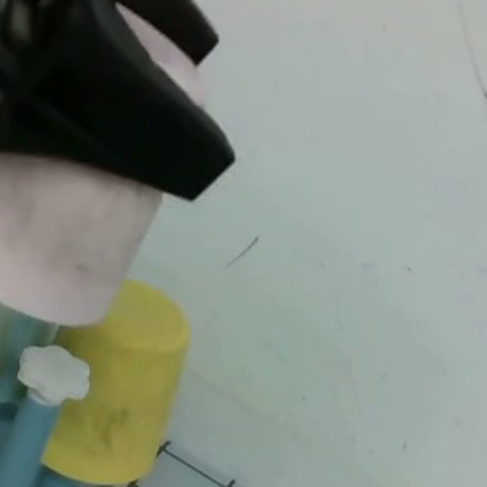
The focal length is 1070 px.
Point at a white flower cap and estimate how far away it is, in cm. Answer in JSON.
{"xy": [54, 375], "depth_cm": 39.4}
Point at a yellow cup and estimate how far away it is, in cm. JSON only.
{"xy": [116, 386], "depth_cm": 44.4}
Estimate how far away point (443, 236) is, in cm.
48.8
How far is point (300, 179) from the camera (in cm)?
49.9
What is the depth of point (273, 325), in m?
0.54
